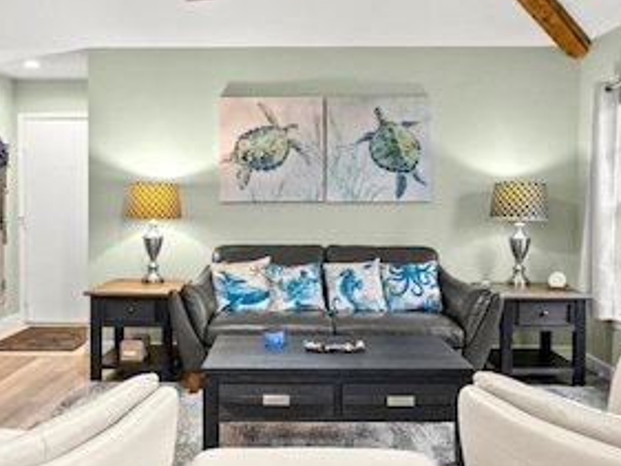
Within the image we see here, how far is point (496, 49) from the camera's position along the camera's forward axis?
4.99m

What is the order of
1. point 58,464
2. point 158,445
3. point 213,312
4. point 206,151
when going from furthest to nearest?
point 206,151
point 213,312
point 158,445
point 58,464

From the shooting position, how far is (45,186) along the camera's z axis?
6.07 m

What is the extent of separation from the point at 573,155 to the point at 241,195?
8.33 feet

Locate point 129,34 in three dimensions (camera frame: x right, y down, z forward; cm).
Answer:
(-134, -147, 471)

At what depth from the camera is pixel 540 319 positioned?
433cm

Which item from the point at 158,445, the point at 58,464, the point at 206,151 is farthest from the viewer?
the point at 206,151

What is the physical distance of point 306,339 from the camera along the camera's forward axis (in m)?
3.48

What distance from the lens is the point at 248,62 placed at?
496 cm

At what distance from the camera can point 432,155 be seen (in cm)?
498

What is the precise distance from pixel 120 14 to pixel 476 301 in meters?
3.08

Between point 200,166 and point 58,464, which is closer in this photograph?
point 58,464

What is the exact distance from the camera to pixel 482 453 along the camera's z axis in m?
1.87

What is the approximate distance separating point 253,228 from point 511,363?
208 cm

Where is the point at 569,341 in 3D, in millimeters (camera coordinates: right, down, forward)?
(1909, 801, 4943)

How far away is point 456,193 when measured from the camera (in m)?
5.01

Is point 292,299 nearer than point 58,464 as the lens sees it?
No

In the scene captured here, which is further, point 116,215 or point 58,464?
point 116,215

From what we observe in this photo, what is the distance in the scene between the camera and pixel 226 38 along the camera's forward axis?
15.8ft

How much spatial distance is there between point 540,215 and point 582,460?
10.7ft

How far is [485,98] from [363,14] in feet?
3.83

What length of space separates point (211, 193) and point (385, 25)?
179 centimetres

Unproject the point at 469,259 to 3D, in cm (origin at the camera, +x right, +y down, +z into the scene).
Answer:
(120, 20, 503)
